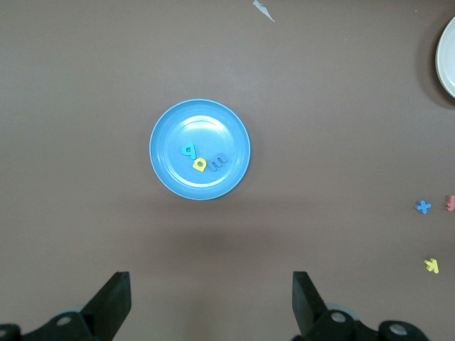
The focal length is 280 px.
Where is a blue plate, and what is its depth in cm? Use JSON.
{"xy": [200, 140], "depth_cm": 55.5}
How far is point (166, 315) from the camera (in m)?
0.610
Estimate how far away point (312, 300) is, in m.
0.117
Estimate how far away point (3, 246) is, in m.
0.586
